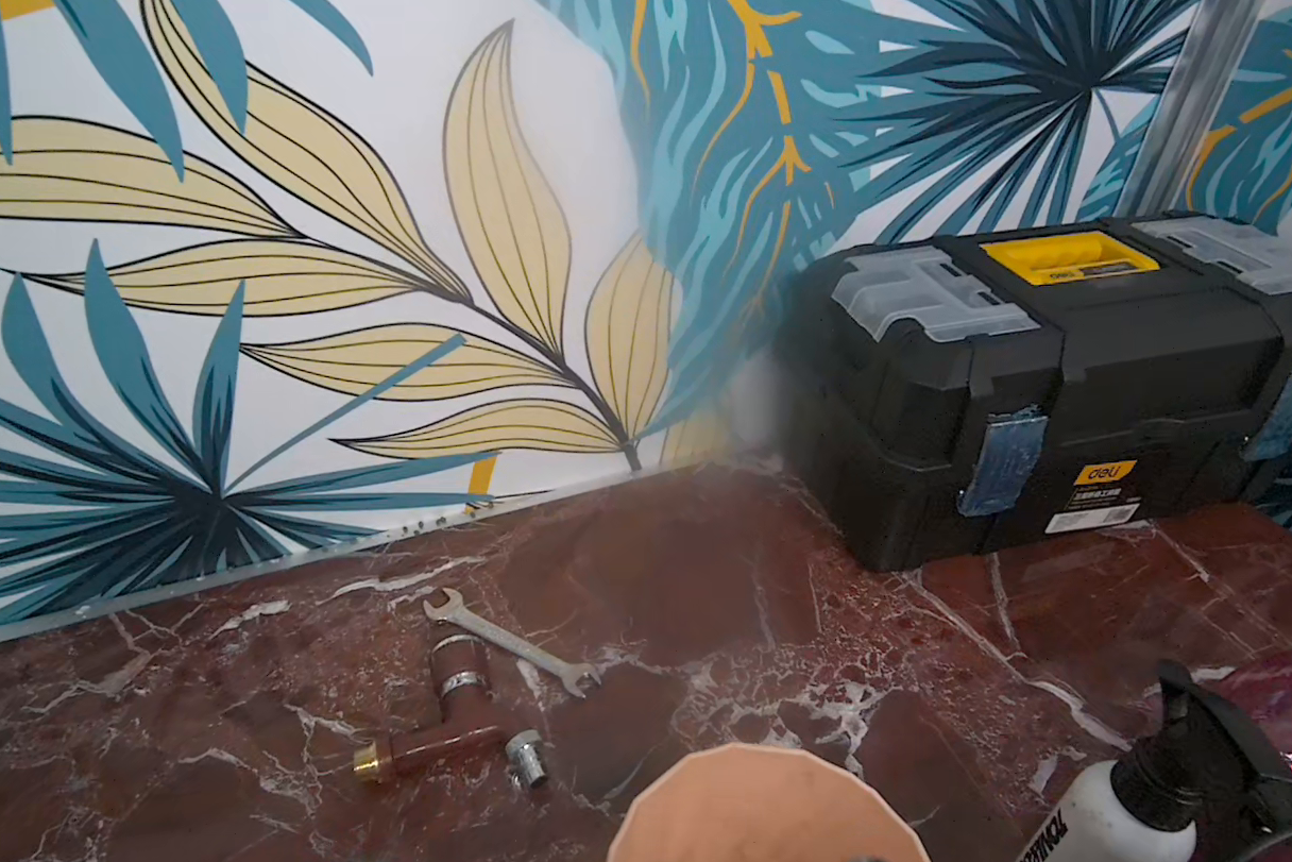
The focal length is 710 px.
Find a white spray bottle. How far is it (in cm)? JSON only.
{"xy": [1115, 841], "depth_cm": 31.8}
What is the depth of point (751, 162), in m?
0.57
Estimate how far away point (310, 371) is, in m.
0.53
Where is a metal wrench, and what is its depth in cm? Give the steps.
Pixel: (449, 610)
Opposite edges: (439, 602), (597, 685)
Size in pixels = sqrt((597 - 439)**2 + (685 - 602)**2) = 178 px
Physical size ~ 13.5 cm
Depth = focal length * physical size / size in pixels = 710 * 13.5 / 178 = 53.8 cm
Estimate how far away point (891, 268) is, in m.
0.55
